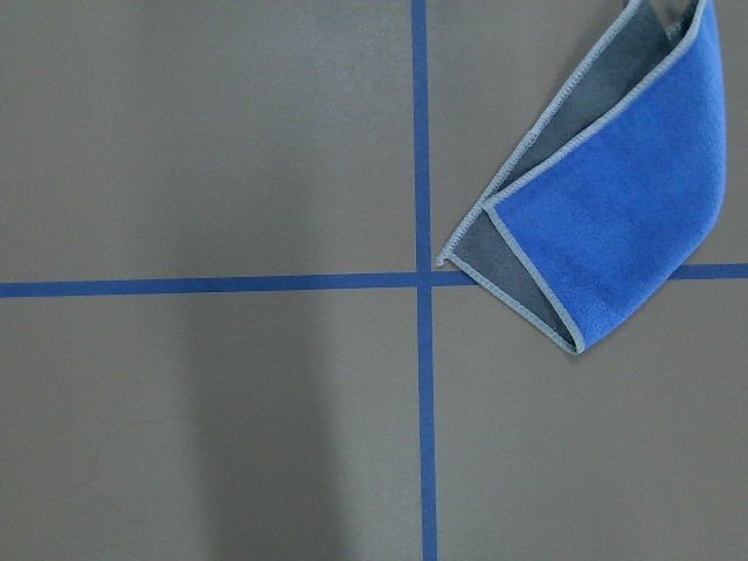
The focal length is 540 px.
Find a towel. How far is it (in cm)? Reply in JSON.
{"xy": [601, 203], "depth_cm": 36.1}
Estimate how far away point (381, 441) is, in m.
0.371
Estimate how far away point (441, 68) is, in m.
0.369
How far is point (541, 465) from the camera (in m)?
0.369
